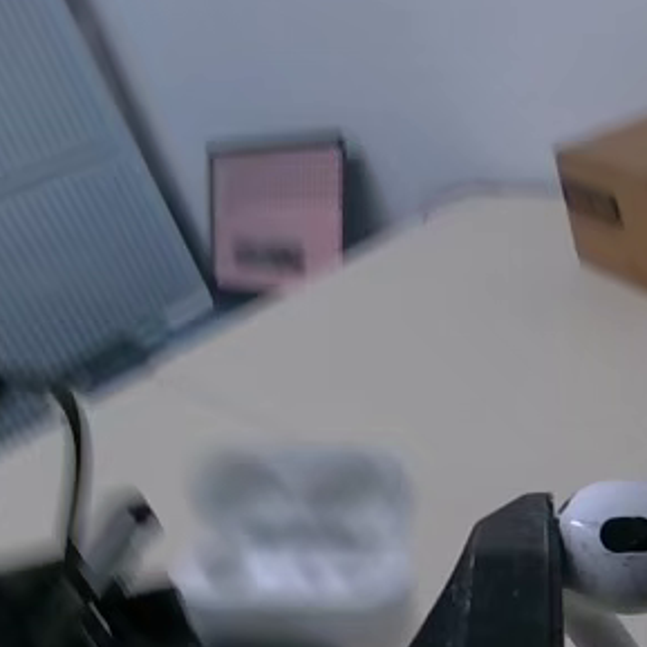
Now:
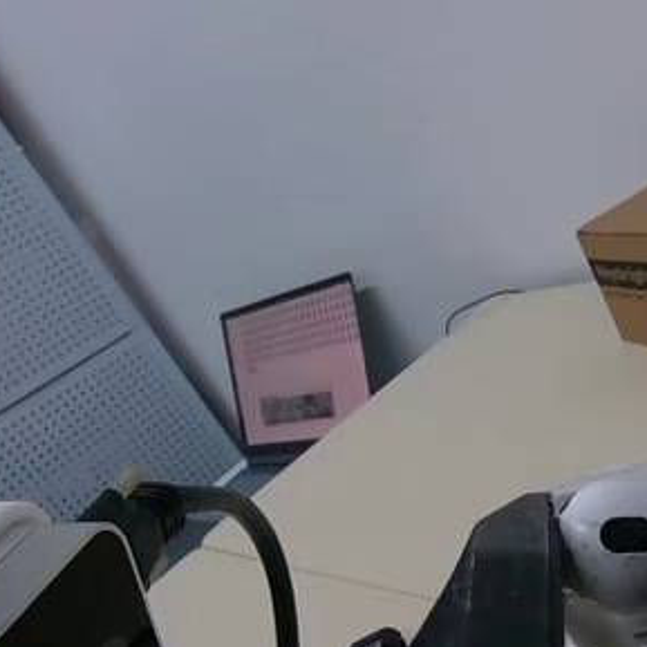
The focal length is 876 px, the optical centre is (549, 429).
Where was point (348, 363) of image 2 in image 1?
[324, 221]
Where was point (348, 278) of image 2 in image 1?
[339, 143]
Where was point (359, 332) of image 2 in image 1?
[341, 194]
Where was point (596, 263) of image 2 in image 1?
[567, 184]
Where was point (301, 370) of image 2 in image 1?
[277, 219]
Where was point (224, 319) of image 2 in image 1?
[213, 158]
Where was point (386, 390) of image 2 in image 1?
[350, 261]
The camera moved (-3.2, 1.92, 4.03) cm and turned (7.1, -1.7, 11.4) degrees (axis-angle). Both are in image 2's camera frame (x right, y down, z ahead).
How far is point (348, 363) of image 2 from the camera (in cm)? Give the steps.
In image 1: (324, 221)
Lens distortion: small
With the camera's turn undone = (324, 221) rotated by (-7.1, 1.7, -11.4) degrees = (330, 378)
Shift in x = 330 - 348 = -18 px
Pixels from centre = 330 - 549 = -219 px
Depth = (focal length * move right - pixels from centre * move ahead) / shift = (876 * (-3.2) - (-219) * 4.03) / (-18) = (-2803.2 - (-882.57)) / (-18) = -1920.63 / (-18) = 106.7 cm
